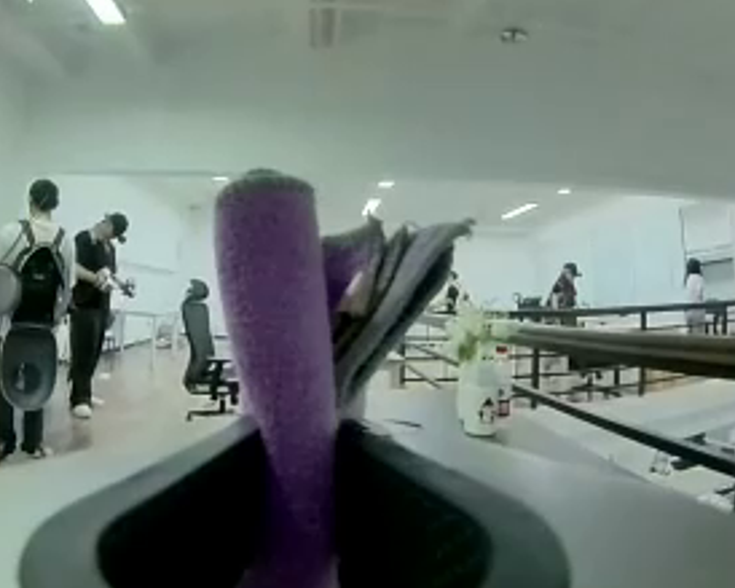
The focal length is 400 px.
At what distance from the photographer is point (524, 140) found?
356.3 centimetres

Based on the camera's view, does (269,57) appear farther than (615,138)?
No

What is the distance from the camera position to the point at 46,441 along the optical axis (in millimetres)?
2253

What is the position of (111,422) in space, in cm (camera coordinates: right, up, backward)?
(-203.6, -113.6, -290.0)

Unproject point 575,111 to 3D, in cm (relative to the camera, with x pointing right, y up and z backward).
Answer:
(211.0, 170.4, -357.9)

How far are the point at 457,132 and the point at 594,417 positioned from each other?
301.4 cm

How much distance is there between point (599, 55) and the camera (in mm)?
3515

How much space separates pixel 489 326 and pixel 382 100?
9.448ft

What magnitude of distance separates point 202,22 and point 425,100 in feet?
7.031

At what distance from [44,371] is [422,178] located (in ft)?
10.762

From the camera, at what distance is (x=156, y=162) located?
3142mm

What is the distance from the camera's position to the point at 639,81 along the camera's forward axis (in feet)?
11.802

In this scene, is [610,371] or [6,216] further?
[610,371]

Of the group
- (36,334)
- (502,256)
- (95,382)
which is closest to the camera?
(36,334)

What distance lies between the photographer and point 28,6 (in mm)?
1980

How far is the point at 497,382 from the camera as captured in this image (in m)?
1.073

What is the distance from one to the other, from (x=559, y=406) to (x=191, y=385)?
2.505 m

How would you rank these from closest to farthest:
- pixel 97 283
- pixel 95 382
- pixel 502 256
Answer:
pixel 97 283
pixel 95 382
pixel 502 256

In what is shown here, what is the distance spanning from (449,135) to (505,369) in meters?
2.894

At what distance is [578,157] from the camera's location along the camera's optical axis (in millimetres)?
3642

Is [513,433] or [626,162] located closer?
[513,433]

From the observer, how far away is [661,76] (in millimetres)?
3613

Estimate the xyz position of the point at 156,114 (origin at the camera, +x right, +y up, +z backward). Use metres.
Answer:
(-1.906, 1.608, -3.094)
